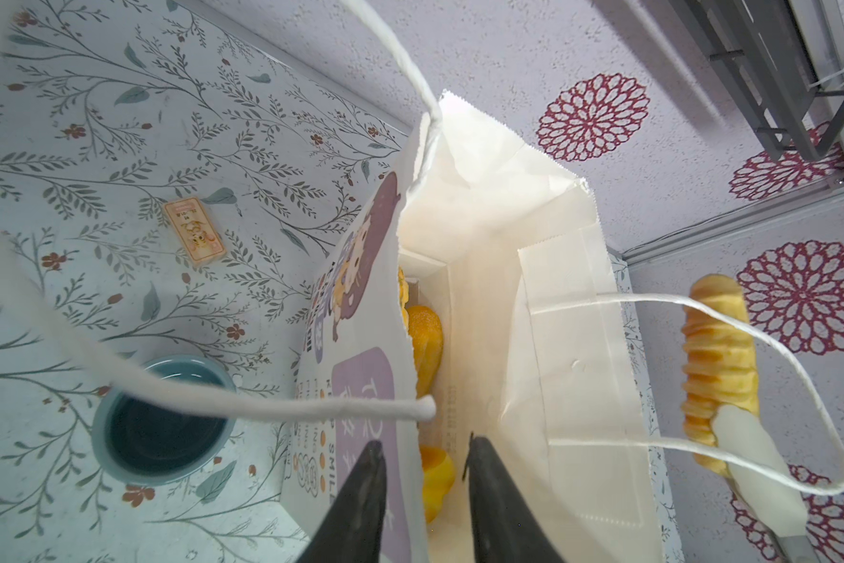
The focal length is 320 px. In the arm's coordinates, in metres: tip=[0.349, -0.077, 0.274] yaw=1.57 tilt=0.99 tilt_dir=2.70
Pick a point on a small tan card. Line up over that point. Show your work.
Small tan card: at (186, 213)
Where the gripper would land: (429, 458)
Gap right in the image ≈ -0.106 m
Gap up in the image ≈ 0.177 m
Image right, in the arm's axes = (cos(yaw), sin(yaw)) = (cos(1.57), sin(1.57)) = (0.001, 1.000)
Image up, in the arm's axes = (-sin(yaw), cos(yaw)) = (-1.000, 0.001)
Move = gap right × image right + gap up × image up = -0.106 × (0.001, 1.000) + 0.177 × (-1.000, 0.001) = (-0.177, -0.106) m
New position = tip + move = (0.349, -0.077) + (-0.177, -0.106) = (0.172, -0.183) m
Length of the move = √((-0.177)² + (-0.106)²) = 0.206 m
Lined up already (within 0.02 m)? 0.206 ≥ 0.02, so no
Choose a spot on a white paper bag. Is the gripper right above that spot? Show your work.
White paper bag: at (495, 237)
Where the gripper would land: (429, 458)
Gap right in the image ≈ 0.102 m
Gap up in the image ≈ 0.127 m
Image right, in the arm's axes = (cos(yaw), sin(yaw)) = (cos(1.57), sin(1.57)) = (0.001, 1.000)
Image up, in the arm's axes = (-sin(yaw), cos(yaw)) = (-1.000, 0.001)
Move = gap right × image right + gap up × image up = 0.102 × (0.001, 1.000) + 0.127 × (-1.000, 0.001) = (-0.127, 0.102) m
New position = tip + move = (0.349, -0.077) + (-0.127, 0.102) = (0.222, 0.025) m
Length of the move = √((-0.127)² + 0.102²) = 0.163 m
Lined up (within 0.02 m)? 0.163 ≥ 0.02, so no
